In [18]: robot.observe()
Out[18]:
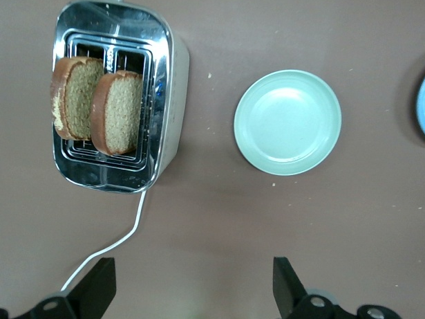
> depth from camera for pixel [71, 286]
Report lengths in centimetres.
63.9 cm.
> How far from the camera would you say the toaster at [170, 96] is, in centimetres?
35.5 cm.
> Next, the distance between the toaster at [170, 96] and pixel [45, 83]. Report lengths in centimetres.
32.9 cm.
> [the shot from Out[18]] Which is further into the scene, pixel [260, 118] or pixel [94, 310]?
Pixel [260, 118].
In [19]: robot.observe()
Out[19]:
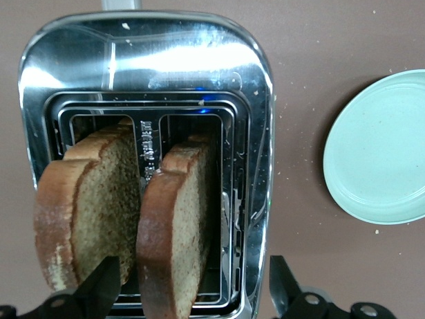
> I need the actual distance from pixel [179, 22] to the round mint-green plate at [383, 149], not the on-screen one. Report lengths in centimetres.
32.0 cm.
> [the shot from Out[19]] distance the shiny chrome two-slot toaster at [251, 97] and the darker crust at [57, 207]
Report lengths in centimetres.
11.4 cm.
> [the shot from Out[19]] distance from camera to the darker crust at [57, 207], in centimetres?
12.4 cm.
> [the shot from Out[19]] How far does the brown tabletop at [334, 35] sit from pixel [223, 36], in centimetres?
23.1 cm.
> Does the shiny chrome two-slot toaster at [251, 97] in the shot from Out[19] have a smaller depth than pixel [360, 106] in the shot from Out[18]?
Yep.
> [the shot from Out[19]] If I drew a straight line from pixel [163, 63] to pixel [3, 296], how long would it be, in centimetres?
48.5 cm.
